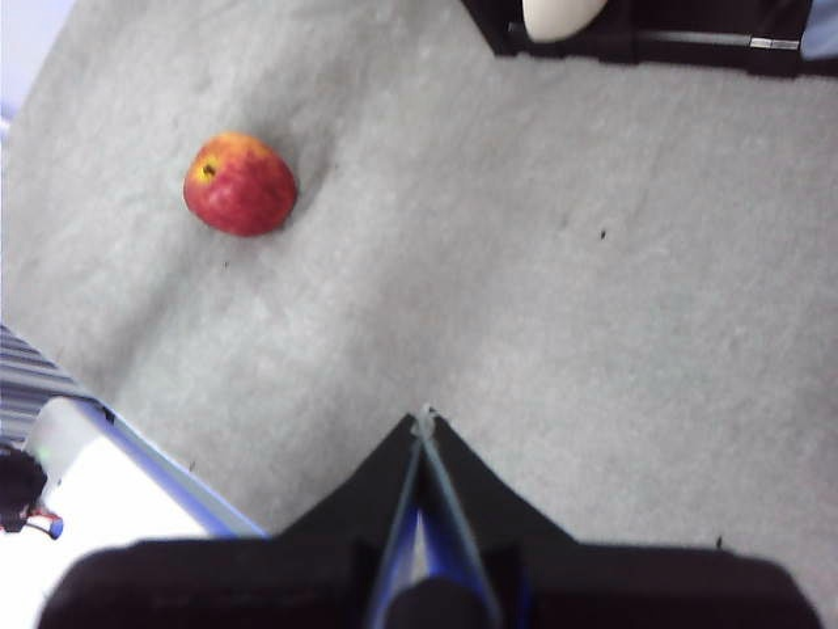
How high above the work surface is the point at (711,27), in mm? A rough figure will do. 17
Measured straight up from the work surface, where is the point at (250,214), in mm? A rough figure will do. 39
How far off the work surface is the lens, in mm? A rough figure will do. 316
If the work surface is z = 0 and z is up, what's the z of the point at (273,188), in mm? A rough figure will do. 34
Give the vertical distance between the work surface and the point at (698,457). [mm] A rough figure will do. 0
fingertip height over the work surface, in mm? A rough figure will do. 197
